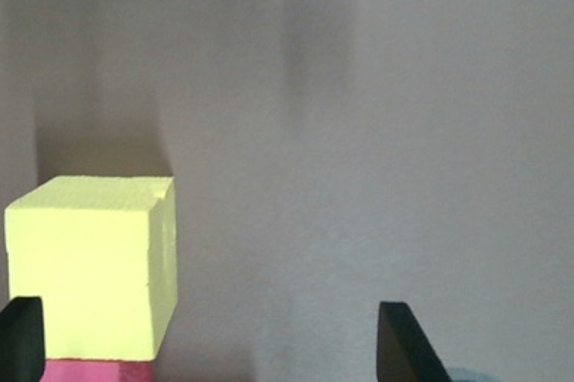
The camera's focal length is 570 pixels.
(1) Need the left-right offset of the yellow block at (88, 240) wrt the fingertips. Measure in cm. Format: JSON Use signs: + is right.
Solution: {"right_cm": -5.2}
(2) What depth would a depth sensor at the camera report for the yellow block at (88, 240)? Measure in cm. Format: JSON
Solution: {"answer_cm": 22.1}
(3) Up or down, and how much, to bring the fingers in line with the yellow block at (88, 240) in the wrist camera picture? Measure in cm. Format: JSON Count up as positive.
Solution: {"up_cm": 0.9}
